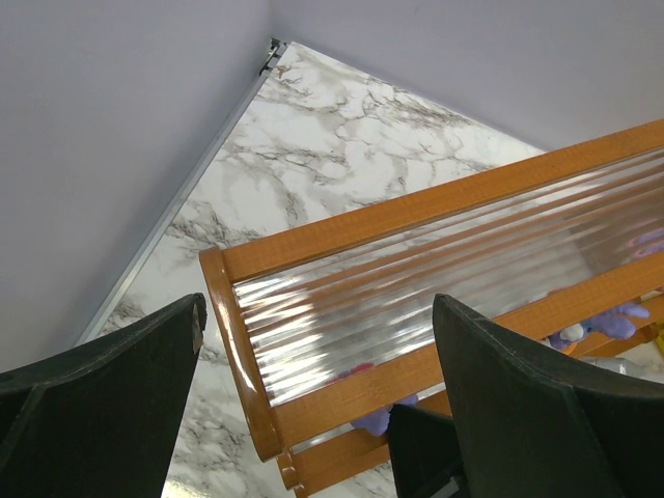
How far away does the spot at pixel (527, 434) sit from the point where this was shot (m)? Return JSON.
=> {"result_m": 0.078}
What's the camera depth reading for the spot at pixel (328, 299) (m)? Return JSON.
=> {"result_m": 0.228}
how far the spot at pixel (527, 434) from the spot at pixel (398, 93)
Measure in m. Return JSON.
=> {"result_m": 0.633}
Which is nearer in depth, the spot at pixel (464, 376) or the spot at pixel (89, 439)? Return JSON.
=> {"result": "spot at pixel (89, 439)"}
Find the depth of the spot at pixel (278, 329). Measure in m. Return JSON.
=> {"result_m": 0.215}
